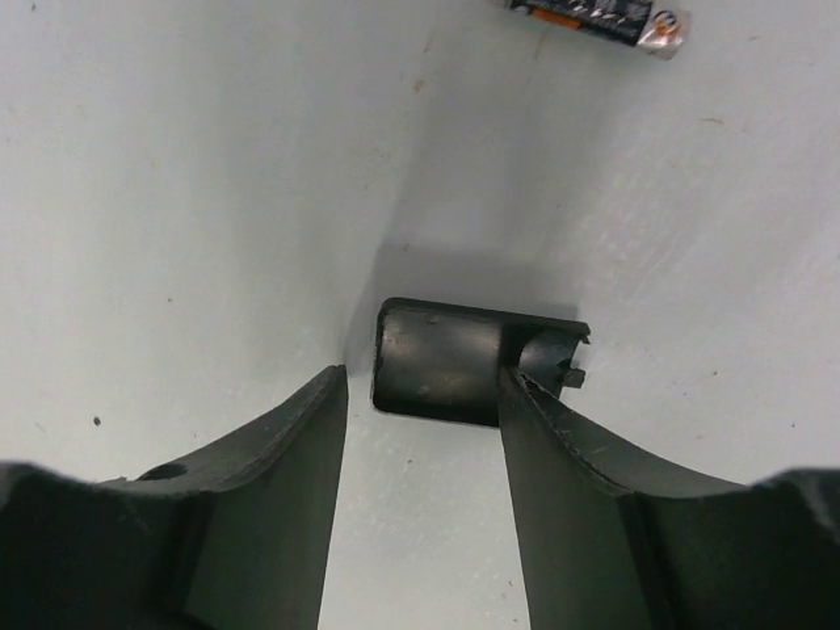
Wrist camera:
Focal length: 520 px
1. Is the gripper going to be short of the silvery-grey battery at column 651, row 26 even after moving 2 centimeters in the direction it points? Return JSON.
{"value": true}
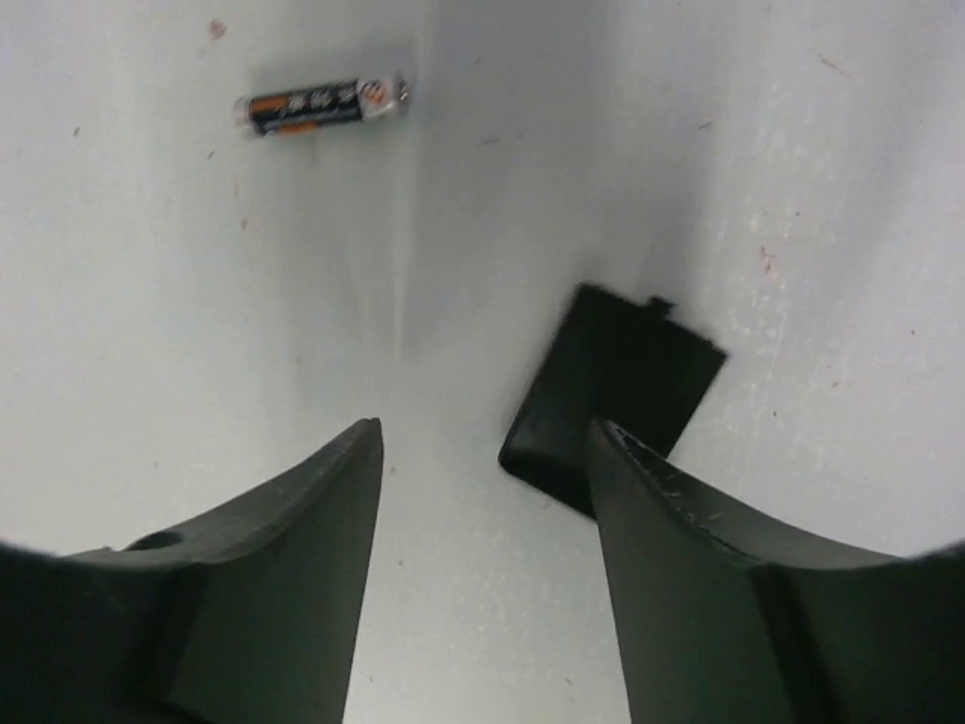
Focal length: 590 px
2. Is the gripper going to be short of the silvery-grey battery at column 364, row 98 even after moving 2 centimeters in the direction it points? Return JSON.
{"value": true}
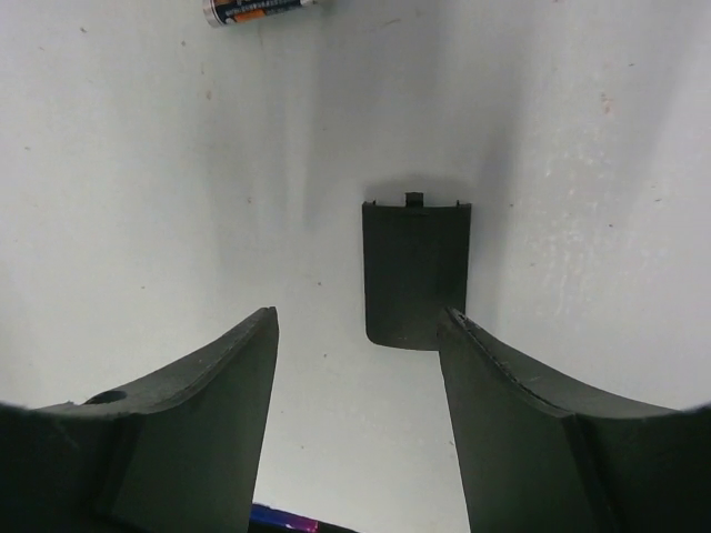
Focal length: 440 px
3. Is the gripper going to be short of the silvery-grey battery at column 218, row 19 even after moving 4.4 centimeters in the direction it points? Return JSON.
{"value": true}
